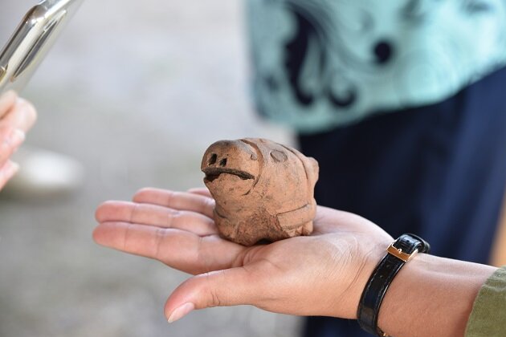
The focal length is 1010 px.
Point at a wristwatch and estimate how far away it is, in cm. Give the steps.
Location: (385, 278)
Edges: (360, 326), (411, 234)
Span in pixels = √((411 - 360)² + (326 - 234)²) = 105 px
Real span ≈ 5.9 cm
Distance = focal length · real span / span in pixels = 1010 · 5.9 / 105 = 56.8 cm
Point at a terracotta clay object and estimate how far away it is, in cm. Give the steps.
Location: (260, 189)
Edges: (203, 157), (312, 219)
Span in pixels = √((312 - 203)² + (219 - 157)²) = 125 px
Real span ≈ 7.4 cm
Distance = focal length · real span / span in pixels = 1010 · 7.4 / 125 = 59.8 cm
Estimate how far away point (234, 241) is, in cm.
60.7
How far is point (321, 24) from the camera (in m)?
0.73
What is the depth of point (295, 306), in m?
0.57
